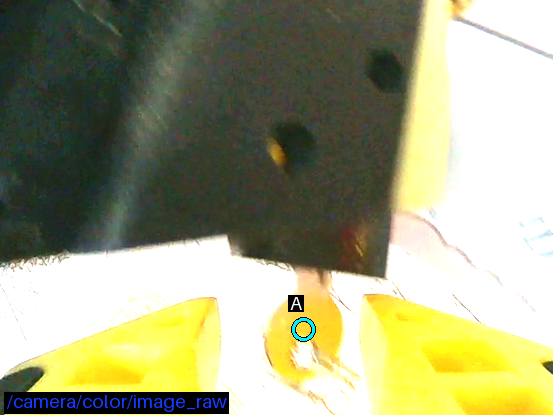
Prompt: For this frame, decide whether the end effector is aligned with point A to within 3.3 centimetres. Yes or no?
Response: No.

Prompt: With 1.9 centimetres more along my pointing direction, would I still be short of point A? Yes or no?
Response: Yes.

